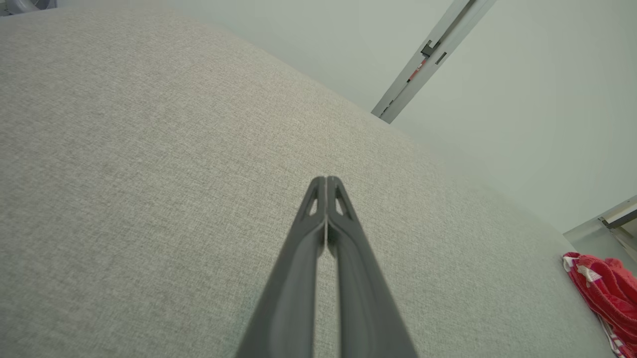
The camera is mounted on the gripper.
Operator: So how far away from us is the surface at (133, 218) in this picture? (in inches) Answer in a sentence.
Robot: From the lens, the surface at (133, 218) is about 5.7 inches away.
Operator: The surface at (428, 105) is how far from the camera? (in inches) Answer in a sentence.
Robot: From where the picture was taken, the surface at (428, 105) is about 28.1 inches away.
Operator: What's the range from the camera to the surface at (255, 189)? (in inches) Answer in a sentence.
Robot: The distance from the camera to the surface at (255, 189) is 7.8 inches.
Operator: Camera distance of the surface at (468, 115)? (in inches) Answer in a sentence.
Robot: By my estimate, the surface at (468, 115) is 28.2 inches from the camera.
